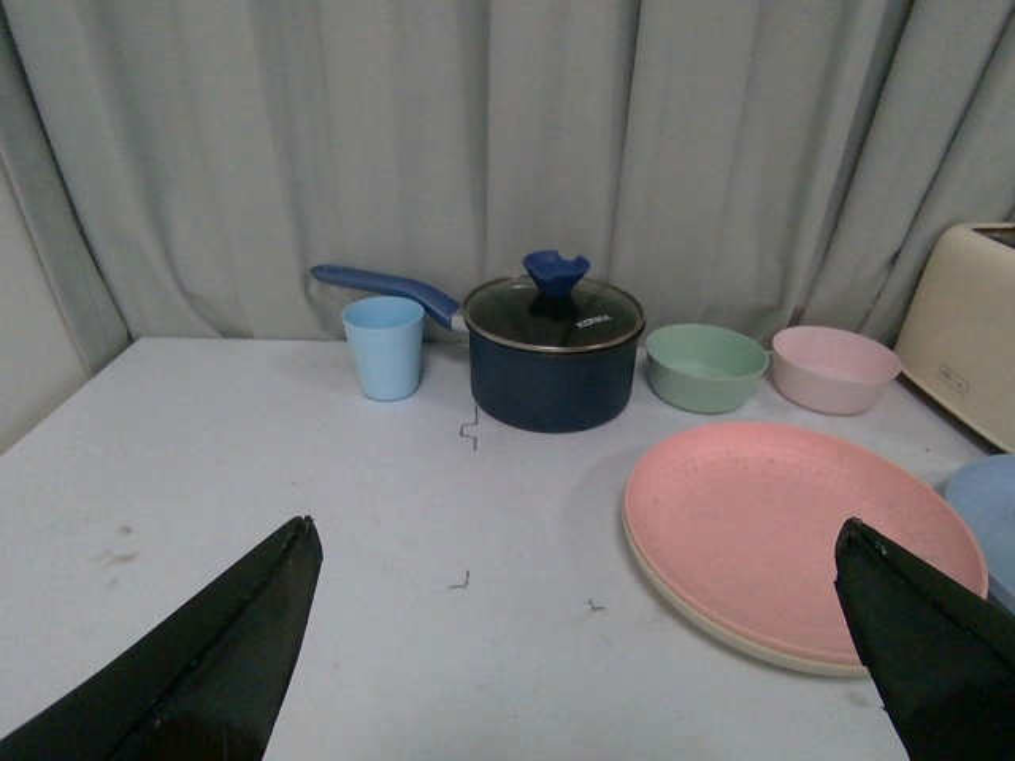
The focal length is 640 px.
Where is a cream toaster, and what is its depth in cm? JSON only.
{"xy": [957, 340], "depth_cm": 59.4}
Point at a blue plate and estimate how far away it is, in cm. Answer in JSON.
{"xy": [980, 487], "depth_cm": 51.3}
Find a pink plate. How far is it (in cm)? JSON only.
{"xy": [738, 508], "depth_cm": 48.0}
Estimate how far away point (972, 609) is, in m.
0.078
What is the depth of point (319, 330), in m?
0.711
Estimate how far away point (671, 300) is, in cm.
68.0
